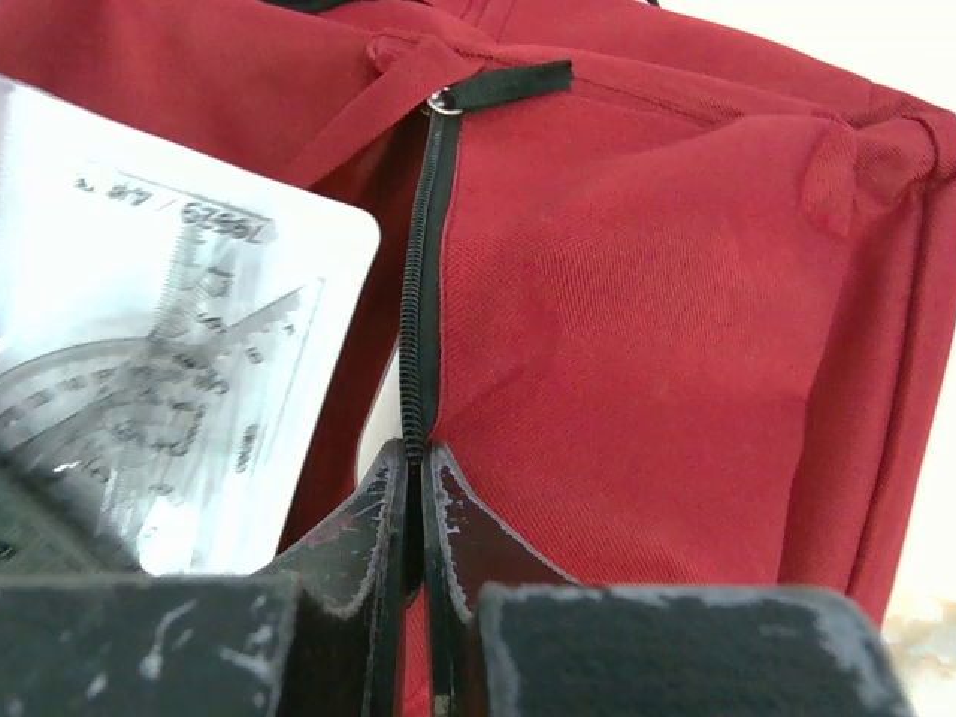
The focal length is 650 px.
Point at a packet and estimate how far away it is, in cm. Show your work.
Position in the image: (130, 374)
Edge pixels: (49, 475), (173, 143)
Span in the image = √((173 − 49)² + (475 − 143)²) = 354 px
True span ≈ 7.4 cm
Distance from the camera = focal length × true span ÷ span in the image = 650 × 7.4 ÷ 354 = 13.6 cm
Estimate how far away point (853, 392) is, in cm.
22.2
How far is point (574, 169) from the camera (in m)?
0.214
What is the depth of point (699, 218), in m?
0.209
